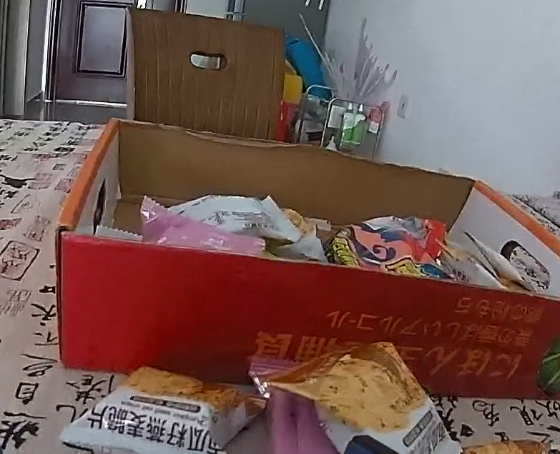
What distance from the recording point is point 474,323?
253 millimetres

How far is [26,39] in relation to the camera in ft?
11.655

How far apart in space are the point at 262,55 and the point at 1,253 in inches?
42.42

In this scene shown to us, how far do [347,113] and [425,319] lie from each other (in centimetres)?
192.3

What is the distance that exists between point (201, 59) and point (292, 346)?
1.086 m

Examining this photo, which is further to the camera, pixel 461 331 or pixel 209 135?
pixel 209 135

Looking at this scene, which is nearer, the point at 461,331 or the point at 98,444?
the point at 98,444

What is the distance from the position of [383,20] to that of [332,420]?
7.875 ft

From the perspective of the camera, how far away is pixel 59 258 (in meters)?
0.206

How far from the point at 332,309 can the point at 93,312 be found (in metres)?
0.104

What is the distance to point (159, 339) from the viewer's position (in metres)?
0.227

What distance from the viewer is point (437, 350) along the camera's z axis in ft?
0.843

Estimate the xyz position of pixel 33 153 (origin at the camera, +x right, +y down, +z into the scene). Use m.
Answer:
(-0.258, -0.086, 0.525)

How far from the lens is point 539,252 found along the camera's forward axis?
380 millimetres

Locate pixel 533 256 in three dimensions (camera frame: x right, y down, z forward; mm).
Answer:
(200, 16, 386)

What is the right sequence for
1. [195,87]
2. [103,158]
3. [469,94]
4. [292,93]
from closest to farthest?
[103,158]
[195,87]
[469,94]
[292,93]

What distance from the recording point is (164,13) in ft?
3.787

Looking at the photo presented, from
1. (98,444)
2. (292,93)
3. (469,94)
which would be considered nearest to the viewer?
(98,444)

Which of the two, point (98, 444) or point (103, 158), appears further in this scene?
point (103, 158)

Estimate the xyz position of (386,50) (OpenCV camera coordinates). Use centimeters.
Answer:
(49.1, -78.6, 226.0)

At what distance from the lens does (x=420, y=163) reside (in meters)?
1.907

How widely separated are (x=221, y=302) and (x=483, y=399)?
16.9 centimetres

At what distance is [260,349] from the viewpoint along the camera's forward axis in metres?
0.238
